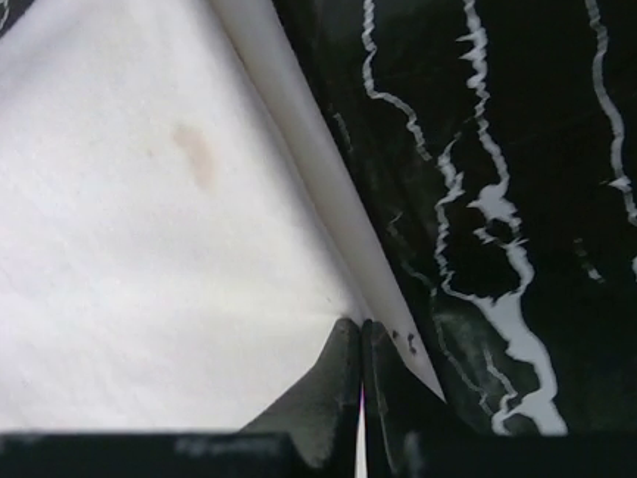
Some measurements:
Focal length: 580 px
Query: From the camera's point of view, which is nearer: pixel (33, 347) or pixel (211, 112)?
Result: Pixel (211, 112)
Query: Estimate depth: pixel (256, 381).
Result: 17.9cm
Query: how about pixel (350, 261), is it farther than 30cm from the camera
Answer yes or no.
Result: No
Query: Is pixel (540, 424) less than 30cm out from the lens? Answer yes or no.
Result: Yes
